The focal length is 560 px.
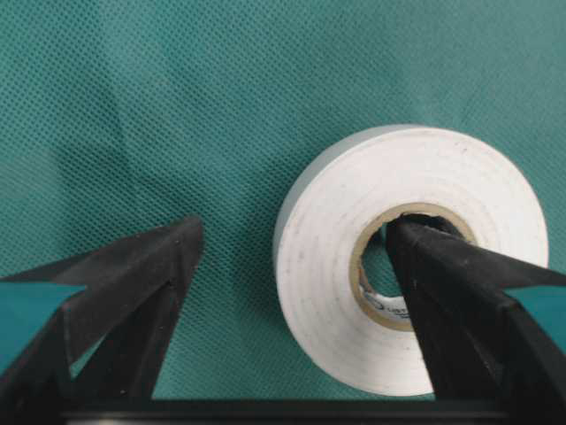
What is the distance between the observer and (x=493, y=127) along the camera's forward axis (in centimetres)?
16.4

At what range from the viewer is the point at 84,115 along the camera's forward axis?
151 mm

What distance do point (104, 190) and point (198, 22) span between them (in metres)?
0.052

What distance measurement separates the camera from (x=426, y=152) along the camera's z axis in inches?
5.37

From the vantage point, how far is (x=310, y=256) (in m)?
0.140

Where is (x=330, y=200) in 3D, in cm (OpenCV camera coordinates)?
(1.4, -0.2, 13.7)

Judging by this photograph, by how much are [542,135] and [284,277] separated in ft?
0.296

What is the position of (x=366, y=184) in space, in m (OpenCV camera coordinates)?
(0.023, -0.006, 0.138)

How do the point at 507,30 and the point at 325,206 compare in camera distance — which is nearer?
the point at 325,206

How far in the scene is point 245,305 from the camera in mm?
168

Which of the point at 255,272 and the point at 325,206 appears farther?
the point at 255,272

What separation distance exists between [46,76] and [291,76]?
0.065 metres

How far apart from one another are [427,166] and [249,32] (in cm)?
5.9

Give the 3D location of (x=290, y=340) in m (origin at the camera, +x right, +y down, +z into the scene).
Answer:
(0.005, 0.040, 0.171)

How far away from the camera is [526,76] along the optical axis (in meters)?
0.163

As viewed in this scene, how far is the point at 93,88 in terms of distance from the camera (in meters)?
0.150

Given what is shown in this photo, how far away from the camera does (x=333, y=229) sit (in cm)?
13.9

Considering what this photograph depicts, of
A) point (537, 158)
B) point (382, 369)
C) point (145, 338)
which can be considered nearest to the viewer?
point (145, 338)

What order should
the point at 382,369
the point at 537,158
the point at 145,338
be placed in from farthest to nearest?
1. the point at 537,158
2. the point at 382,369
3. the point at 145,338

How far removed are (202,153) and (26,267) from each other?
58 millimetres

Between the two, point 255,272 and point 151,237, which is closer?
point 151,237

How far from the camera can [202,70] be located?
0.152 metres

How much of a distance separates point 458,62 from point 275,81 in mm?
53
